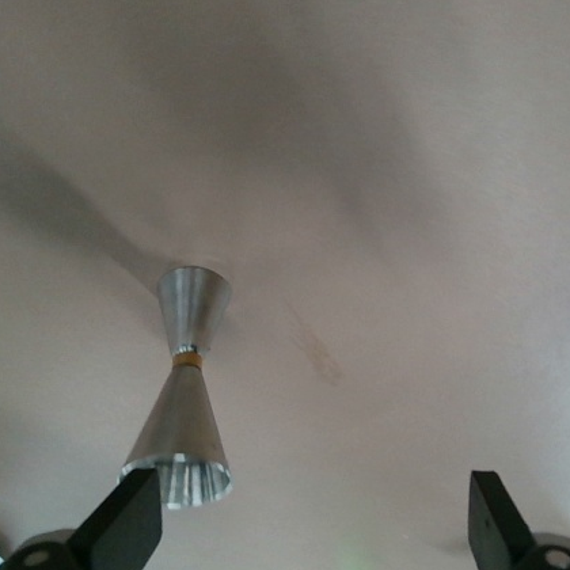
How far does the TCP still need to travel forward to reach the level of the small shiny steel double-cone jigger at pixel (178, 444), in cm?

5.1 cm.

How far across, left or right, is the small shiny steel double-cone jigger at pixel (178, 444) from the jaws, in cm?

Left by 5.9 cm.

